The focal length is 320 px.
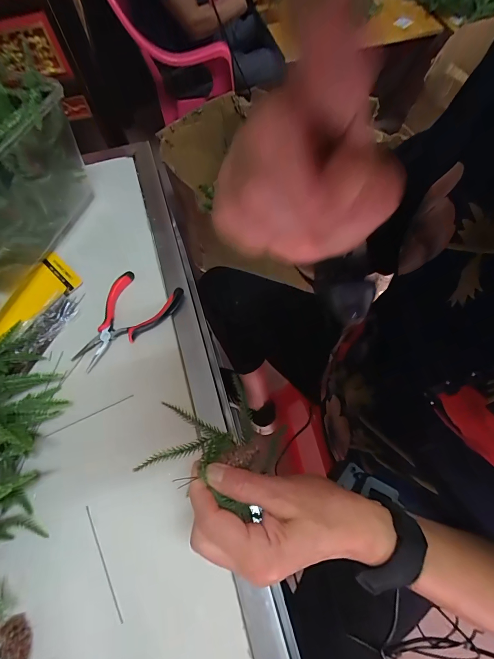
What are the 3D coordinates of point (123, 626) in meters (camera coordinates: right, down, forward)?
(-0.107, 0.256, 0.272)

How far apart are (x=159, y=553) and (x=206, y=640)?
0.078 m

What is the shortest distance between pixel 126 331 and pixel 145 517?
7.90 inches

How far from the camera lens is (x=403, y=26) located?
3.550 ft

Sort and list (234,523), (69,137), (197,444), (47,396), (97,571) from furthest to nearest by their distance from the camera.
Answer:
1. (69,137)
2. (47,396)
3. (97,571)
4. (197,444)
5. (234,523)

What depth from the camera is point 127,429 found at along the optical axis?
346mm

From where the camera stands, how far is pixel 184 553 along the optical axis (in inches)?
11.70

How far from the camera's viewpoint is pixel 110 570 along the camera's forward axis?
0.950 ft

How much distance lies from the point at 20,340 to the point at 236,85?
1.208 m

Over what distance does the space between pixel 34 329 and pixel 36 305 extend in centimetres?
4.6

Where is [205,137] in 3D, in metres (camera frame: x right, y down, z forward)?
(-0.142, -0.661, 1.083)

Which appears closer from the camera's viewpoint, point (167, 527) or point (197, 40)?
point (167, 527)

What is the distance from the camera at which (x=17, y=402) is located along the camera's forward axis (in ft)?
1.117

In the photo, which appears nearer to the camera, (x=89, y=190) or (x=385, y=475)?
(x=385, y=475)

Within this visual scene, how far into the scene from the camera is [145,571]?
291 millimetres

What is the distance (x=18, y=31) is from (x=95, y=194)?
0.469 metres

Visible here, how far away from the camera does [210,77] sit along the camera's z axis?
118.2 centimetres

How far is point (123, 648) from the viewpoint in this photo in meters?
0.266

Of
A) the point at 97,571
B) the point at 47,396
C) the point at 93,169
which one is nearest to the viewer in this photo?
the point at 97,571

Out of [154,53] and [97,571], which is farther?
[154,53]

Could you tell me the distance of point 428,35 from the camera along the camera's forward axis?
109.2 cm

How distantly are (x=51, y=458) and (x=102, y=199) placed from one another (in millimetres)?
366

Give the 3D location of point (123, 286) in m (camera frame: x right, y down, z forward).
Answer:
(-0.157, -0.055, 0.399)
